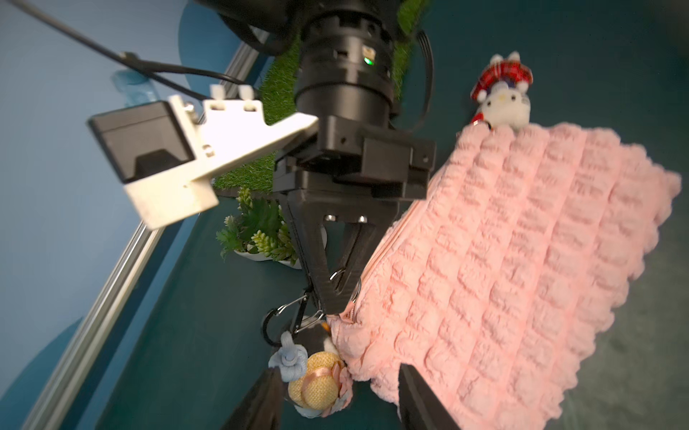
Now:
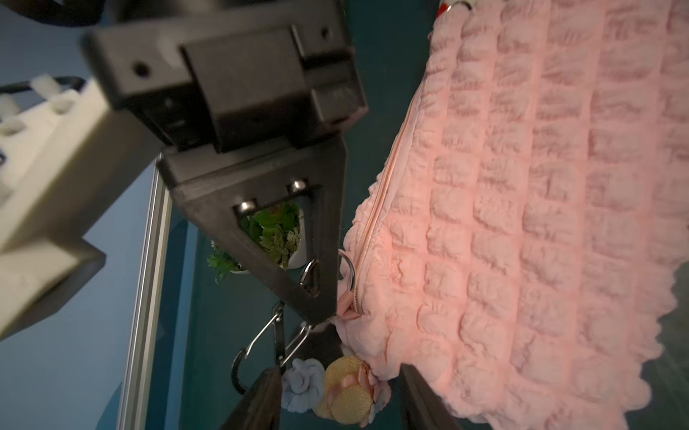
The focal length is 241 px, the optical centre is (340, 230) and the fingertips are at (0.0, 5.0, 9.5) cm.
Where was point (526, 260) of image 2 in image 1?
[486, 321]
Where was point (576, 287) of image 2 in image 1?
[514, 350]
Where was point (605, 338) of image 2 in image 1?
[525, 392]
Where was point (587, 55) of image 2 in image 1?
[558, 195]
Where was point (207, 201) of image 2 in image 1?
[313, 206]
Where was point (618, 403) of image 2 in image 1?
out of view
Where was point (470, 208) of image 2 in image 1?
[456, 270]
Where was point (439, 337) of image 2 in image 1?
[409, 359]
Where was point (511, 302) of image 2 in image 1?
[468, 347]
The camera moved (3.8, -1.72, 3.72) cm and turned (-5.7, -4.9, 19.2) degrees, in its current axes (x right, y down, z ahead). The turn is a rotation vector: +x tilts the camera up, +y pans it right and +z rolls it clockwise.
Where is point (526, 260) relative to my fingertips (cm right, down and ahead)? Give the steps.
Match in image 1: (486, 321)
Lens distortion: small, but non-square pixels can throw off triangulation
Estimated depth ≈ 14.4 cm
Right of the camera ≈ 11.1 cm
Down from the camera ≈ 1.6 cm
Offset = (right, down, depth) − fingertips = (11.1, 1.6, 14.4) − (0.0, 5.0, 9.5) = (11.1, -3.4, 4.9) cm
Between the fingers? no
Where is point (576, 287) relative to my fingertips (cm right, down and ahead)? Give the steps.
Match in image 1: (514, 350)
Lens distortion: small, but non-square pixels can throw off triangulation
Estimated depth ≈ 13.2 cm
Right of the camera ≈ 13.0 cm
Down from the camera ≈ 2.9 cm
Offset = (right, down, depth) − fingertips = (13.0, 2.9, 13.2) − (0.0, 5.0, 9.5) = (13.0, -2.1, 3.7) cm
Between the fingers? no
